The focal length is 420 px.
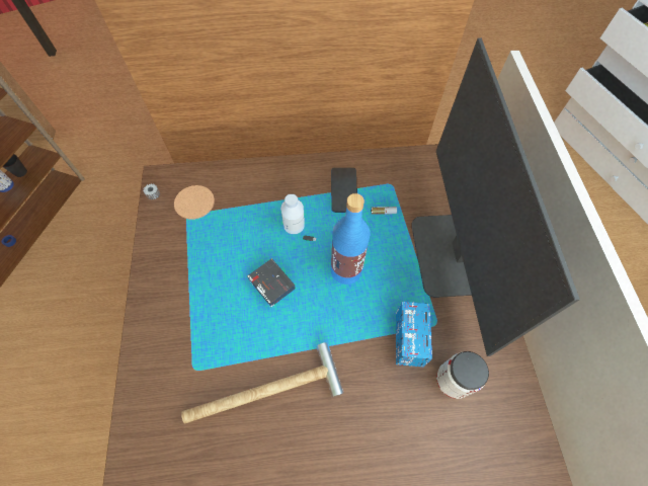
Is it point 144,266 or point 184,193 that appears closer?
point 144,266

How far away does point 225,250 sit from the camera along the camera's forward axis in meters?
1.03

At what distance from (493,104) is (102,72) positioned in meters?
2.33

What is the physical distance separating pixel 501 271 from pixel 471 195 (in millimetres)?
192

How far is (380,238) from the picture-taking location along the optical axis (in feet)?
3.45

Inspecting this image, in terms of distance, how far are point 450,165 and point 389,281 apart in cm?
31.2

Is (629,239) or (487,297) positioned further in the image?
(629,239)

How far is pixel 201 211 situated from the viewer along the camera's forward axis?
108.0 cm

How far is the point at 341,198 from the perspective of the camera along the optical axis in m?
1.10

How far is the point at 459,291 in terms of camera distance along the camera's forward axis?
975 millimetres

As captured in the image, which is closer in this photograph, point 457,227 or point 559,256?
point 559,256

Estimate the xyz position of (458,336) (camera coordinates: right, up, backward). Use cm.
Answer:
(30.2, -21.1, -93.5)

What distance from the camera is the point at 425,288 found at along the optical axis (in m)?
0.98

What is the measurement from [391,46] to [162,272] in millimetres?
858

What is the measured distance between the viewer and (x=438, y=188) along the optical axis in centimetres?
112.5

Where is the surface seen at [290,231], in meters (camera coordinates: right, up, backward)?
(-0.085, 0.029, -1.046)

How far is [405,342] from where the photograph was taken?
846 mm
